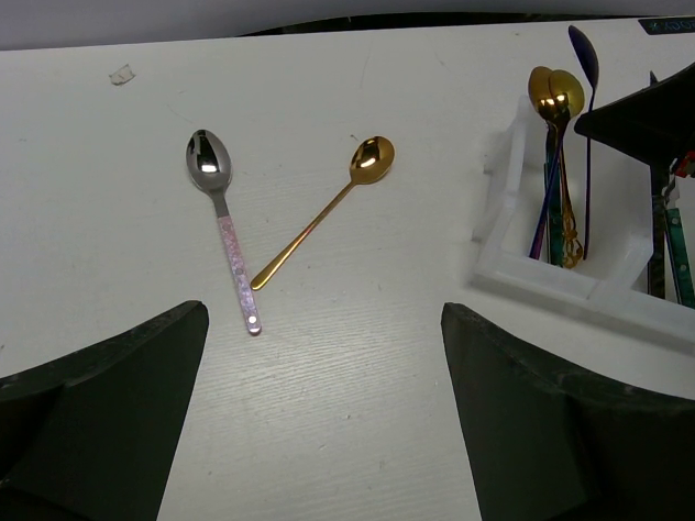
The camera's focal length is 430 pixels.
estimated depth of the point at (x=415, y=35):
22.0 in
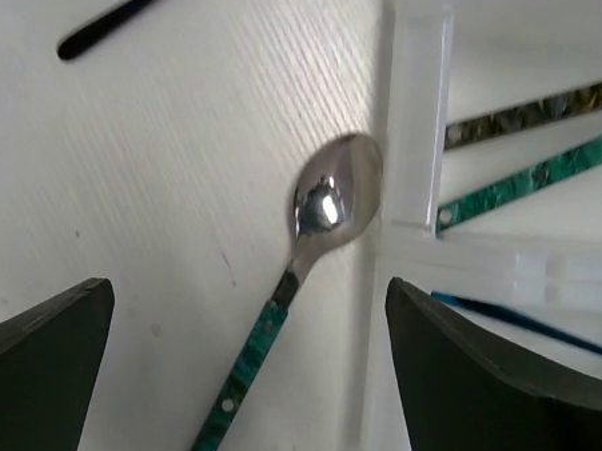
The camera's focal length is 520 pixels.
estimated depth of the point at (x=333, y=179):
10.6 in
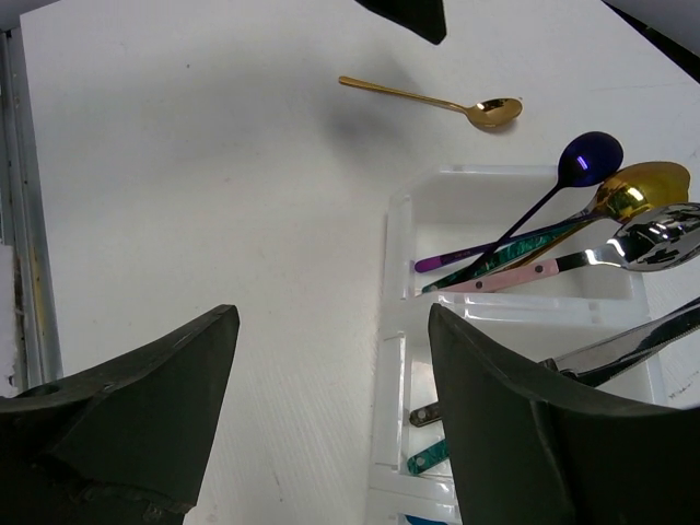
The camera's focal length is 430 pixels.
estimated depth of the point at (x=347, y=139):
18.4 in
